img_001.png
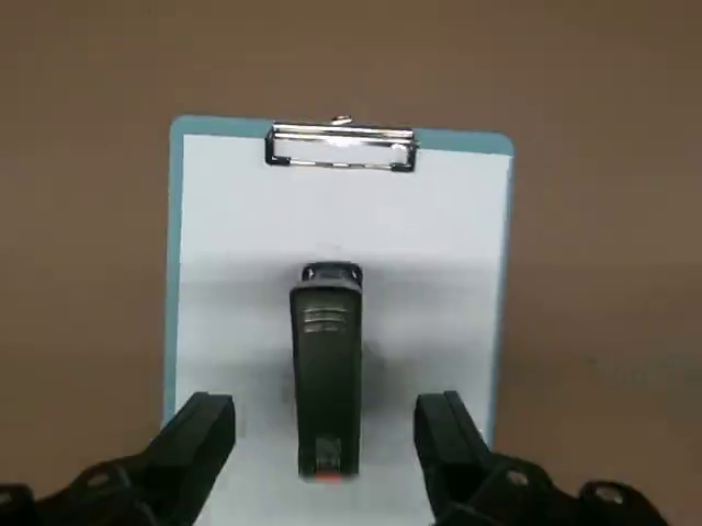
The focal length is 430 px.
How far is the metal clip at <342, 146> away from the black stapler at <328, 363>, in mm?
140
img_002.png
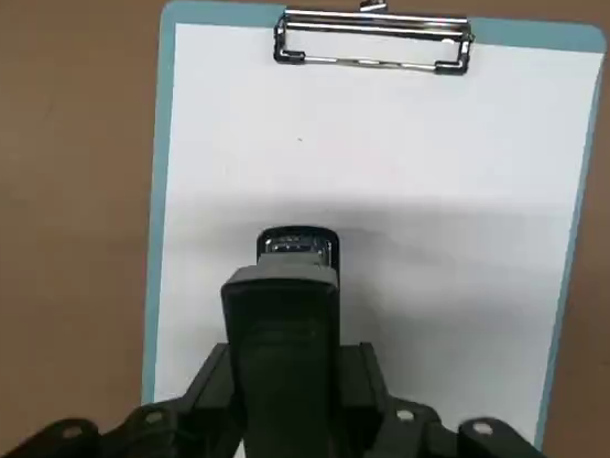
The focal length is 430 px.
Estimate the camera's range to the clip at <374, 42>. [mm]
209
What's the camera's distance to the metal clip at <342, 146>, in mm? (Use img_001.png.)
271
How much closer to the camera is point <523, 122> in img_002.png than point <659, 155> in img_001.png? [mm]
75
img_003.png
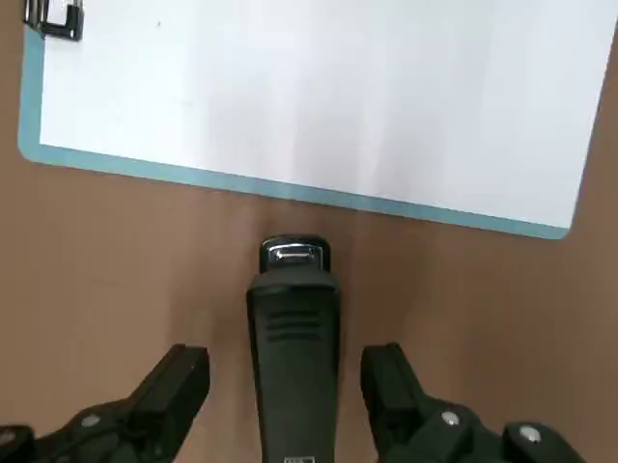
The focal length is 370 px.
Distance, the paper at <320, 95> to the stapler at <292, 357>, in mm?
135
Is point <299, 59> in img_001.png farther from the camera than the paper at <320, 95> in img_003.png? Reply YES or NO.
YES
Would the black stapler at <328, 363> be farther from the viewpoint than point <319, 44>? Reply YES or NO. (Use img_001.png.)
NO
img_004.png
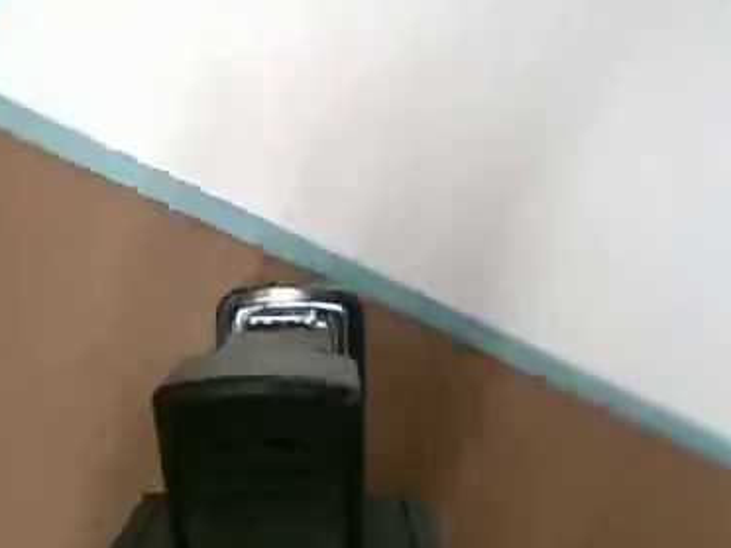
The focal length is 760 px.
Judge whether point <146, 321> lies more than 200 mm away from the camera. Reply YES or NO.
YES
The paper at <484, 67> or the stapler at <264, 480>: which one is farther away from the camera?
paper
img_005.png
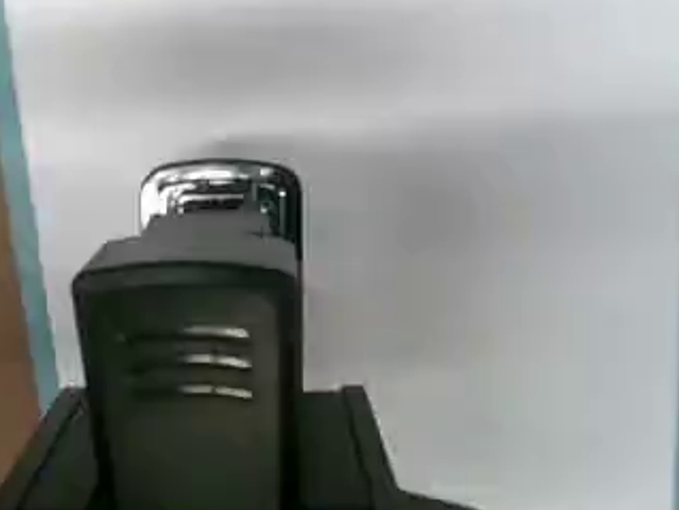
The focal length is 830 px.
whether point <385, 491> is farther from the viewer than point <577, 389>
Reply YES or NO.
NO
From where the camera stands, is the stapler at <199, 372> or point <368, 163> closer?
stapler at <199, 372>
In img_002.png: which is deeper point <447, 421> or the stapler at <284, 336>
point <447, 421>
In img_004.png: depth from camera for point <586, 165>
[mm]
258
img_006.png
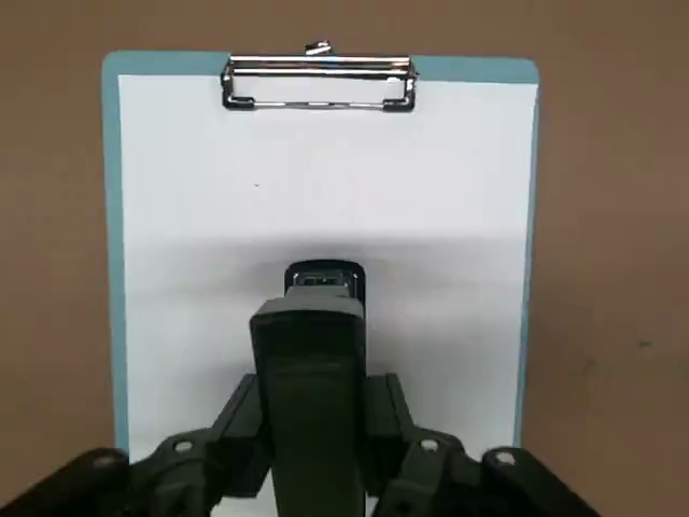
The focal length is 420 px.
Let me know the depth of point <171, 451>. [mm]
100
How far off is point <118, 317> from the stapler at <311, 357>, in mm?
157
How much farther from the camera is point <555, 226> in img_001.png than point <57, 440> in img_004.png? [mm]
38
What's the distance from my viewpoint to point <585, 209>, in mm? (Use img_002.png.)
206
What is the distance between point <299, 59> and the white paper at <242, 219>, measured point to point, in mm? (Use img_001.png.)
109
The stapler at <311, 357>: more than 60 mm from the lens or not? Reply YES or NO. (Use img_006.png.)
YES
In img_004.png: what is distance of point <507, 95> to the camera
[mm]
254
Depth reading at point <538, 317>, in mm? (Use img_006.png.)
222
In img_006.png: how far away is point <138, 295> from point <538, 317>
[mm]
213
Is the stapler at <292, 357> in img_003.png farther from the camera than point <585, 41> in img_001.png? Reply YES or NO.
NO
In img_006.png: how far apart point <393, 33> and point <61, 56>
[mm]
169
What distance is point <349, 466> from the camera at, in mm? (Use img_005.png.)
123
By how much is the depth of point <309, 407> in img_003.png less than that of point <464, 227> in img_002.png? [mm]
60
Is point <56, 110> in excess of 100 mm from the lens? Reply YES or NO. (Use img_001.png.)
YES
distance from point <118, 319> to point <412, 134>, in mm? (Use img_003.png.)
195
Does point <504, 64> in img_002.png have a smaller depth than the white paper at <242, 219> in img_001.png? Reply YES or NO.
YES
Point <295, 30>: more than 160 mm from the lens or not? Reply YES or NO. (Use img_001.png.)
YES
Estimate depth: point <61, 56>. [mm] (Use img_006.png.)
210
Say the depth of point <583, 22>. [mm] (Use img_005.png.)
254
